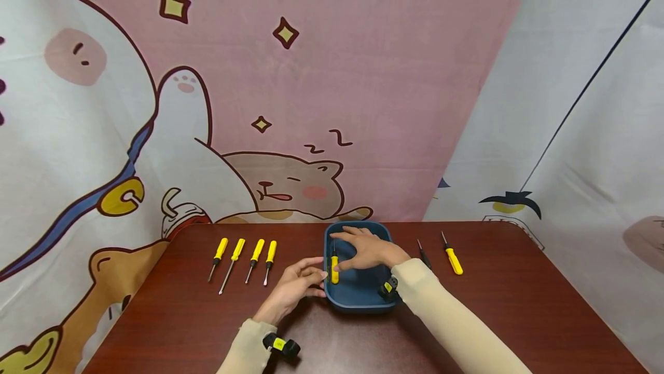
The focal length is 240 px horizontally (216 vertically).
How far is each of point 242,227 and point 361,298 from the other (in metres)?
0.41

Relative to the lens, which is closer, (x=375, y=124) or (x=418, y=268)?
(x=418, y=268)

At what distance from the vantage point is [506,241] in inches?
26.05

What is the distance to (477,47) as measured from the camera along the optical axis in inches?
15.71

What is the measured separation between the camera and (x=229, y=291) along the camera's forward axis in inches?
22.28

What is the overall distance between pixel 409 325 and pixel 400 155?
396 millimetres

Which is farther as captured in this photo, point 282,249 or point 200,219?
point 200,219

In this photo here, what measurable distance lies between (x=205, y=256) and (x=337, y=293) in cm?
36.3

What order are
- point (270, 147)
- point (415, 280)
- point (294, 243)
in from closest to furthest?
point (415, 280) → point (270, 147) → point (294, 243)

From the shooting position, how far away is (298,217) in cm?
72.5

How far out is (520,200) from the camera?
651 mm

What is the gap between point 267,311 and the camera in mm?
428

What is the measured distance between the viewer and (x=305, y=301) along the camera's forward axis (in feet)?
1.80

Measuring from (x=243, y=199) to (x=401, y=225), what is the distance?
0.48 meters

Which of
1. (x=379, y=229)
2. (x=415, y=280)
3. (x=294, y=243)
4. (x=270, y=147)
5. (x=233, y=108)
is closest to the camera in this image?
(x=415, y=280)

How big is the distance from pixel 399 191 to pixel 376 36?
1.286 feet

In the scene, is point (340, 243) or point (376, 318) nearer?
point (376, 318)

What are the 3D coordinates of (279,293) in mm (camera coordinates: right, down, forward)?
(-83, 213, 448)

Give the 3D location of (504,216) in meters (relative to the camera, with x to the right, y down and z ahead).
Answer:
(0.520, 0.089, 0.709)

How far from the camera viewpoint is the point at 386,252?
46.6 cm

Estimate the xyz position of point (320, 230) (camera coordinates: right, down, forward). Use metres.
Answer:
(-0.015, 0.142, 0.736)

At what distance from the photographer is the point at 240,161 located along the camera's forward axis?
57.6 centimetres

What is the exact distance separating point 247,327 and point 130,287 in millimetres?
358
